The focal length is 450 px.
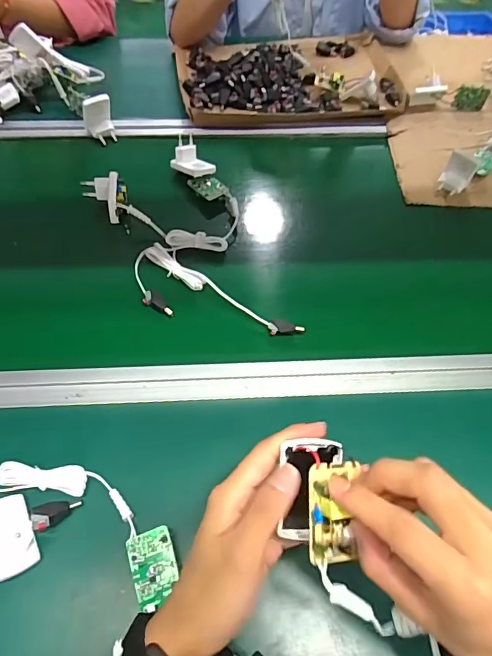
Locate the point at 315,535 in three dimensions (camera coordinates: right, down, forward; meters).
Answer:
(0.039, 0.118, 0.256)

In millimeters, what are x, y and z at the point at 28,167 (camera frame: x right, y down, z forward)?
(-437, -321, 900)

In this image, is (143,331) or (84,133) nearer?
(84,133)

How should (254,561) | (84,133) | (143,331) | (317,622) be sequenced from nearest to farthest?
(254,561)
(317,622)
(84,133)
(143,331)

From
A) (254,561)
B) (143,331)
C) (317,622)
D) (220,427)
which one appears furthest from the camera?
(143,331)

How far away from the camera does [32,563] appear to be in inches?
14.14

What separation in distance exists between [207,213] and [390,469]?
481mm

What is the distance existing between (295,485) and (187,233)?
0.375 metres

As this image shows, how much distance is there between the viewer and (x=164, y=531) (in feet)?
1.175

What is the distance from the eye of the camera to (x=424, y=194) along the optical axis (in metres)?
0.640

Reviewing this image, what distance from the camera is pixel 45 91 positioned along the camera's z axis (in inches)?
28.73

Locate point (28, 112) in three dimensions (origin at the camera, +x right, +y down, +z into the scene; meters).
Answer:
(-0.346, -0.343, 0.713)

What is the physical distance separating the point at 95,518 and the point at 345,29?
102.5 cm

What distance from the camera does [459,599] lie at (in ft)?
0.683

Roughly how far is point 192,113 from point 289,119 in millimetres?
158

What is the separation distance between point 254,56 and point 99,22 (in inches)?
13.09

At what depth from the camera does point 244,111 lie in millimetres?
720

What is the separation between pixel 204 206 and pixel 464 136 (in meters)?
0.439

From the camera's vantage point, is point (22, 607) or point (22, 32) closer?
point (22, 607)

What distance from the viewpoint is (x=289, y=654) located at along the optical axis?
0.333m

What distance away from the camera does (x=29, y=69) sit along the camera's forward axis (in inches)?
27.76

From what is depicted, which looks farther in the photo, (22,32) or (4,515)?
(22,32)

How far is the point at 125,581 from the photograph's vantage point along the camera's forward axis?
355mm
